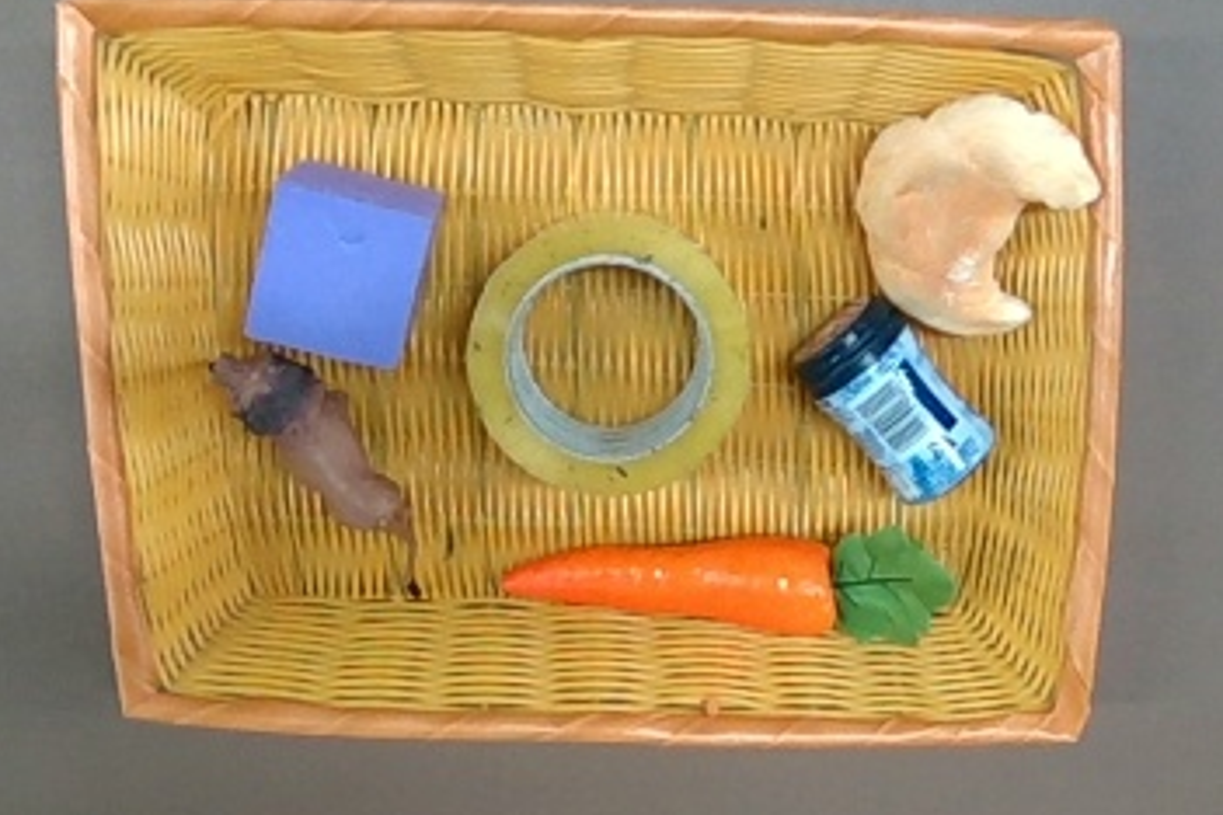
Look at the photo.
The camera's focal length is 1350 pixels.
<question>Does the tape need a bigger clear spot on the shelf than the yellow tray at (719, 123) before the robot sets it down?
a: yes
b: no</question>
<answer>b</answer>
<question>Two boxes are each made to snugly fit one item, the yellow tray at (719, 123) or the tape. Which box is made for the tape, the bigger box or the smaller box?
a: the bigger box
b: the smaller box</question>
<answer>b</answer>
<question>Scanning this photo from bottom to top, which do you reach first, the orange carrot or the tape?
a: the tape
b: the orange carrot</question>
<answer>b</answer>
